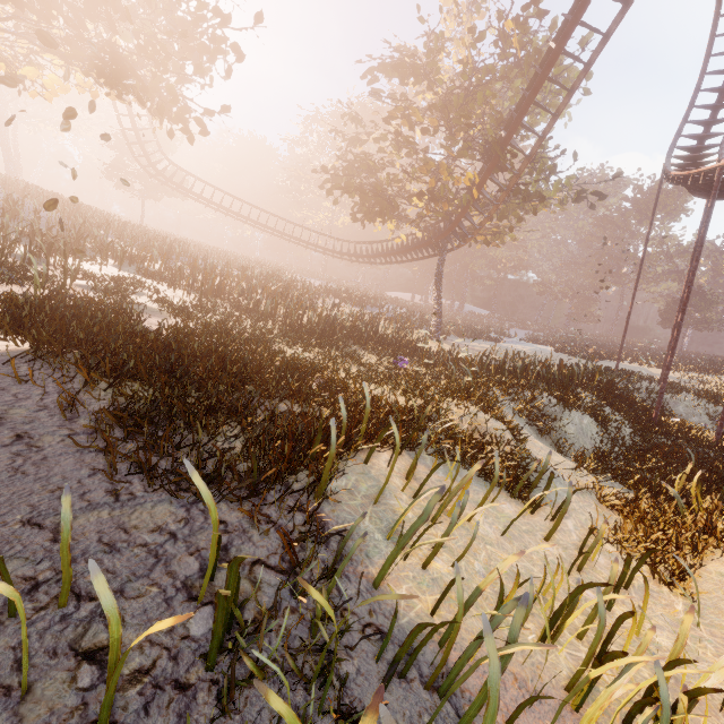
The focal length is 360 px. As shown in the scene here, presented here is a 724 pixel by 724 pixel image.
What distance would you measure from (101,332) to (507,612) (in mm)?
7826

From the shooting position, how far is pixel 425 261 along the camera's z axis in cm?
6681

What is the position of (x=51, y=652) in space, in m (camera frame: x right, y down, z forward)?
(-1.74, 1.63, 2.03)

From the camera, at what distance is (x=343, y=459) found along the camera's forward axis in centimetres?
536

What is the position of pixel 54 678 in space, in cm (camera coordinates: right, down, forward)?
(-163, 168, 192)

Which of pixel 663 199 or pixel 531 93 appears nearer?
pixel 531 93

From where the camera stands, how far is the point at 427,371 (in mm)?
14289

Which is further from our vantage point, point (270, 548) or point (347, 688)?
point (270, 548)

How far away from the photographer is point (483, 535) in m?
5.40

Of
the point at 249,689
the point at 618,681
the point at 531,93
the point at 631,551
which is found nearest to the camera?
the point at 249,689

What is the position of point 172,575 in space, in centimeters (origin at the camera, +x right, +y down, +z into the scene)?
(-141, 159, 269)

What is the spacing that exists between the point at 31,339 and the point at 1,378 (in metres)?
1.04

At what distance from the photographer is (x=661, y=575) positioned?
19.7 ft

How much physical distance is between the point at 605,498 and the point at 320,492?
7.48 metres

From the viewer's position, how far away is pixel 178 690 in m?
2.01

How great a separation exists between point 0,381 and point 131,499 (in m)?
3.18

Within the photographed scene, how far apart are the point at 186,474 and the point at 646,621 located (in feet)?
20.7

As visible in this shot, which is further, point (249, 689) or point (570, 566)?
point (570, 566)

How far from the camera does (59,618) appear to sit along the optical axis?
2.21m

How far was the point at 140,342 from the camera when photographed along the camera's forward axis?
277 inches

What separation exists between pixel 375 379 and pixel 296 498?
322 inches

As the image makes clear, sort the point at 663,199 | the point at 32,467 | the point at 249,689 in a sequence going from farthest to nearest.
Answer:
the point at 663,199 > the point at 32,467 > the point at 249,689

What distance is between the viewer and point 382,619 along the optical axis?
2941 millimetres
